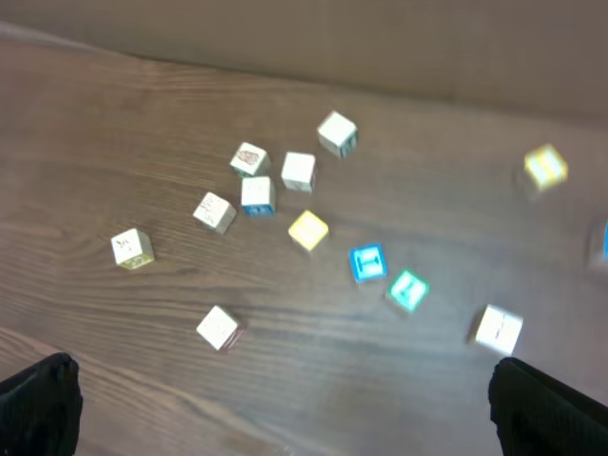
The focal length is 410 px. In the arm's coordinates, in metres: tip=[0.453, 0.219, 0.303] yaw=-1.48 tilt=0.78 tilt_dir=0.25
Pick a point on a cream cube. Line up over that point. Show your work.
Cream cube: at (251, 160)
Where the gripper would land: (344, 372)
Offset right in the picture ~ -0.092 m
Offset up in the picture ~ 0.214 m
Picture right, in the arm's axes = (cos(yaw), sin(yaw)) = (cos(-1.48), sin(-1.48)) = (0.091, -0.996)
Picture up, in the arm's axes = (-sin(yaw), cos(yaw)) = (0.996, 0.091)
Move = offset right * picture right + offset up * picture up = -0.092 * (0.091, -0.996) + 0.214 * (0.996, 0.091) = (0.205, 0.111) m
Target = tip + move = (0.453, 0.219) + (0.205, 0.111) = (0.658, 0.330) m
Length of the move = sqrt(0.205**2 + 0.111**2) = 0.233 m
Already lined up (within 0.02 m)? 0.233 >= 0.02, so no
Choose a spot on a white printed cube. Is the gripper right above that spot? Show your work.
White printed cube: at (214, 213)
Where the gripper would land: (344, 372)
Offset right in the picture ~ -0.129 m
Offset up in the picture ~ 0.156 m
Picture right, in the arm's axes = (cos(yaw), sin(yaw)) = (cos(-1.48), sin(-1.48)) = (0.091, -0.996)
Picture up, in the arm's axes = (-sin(yaw), cos(yaw)) = (0.996, 0.091)
Move = offset right * picture right + offset up * picture up = -0.129 * (0.091, -0.996) + 0.156 * (0.996, 0.091) = (0.144, 0.143) m
Target = tip + move = (0.453, 0.219) + (0.144, 0.143) = (0.597, 0.362) m
Length of the move = sqrt(0.144**2 + 0.143**2) = 0.203 m
Lined up (within 0.02 m)? 0.203 >= 0.02, so no
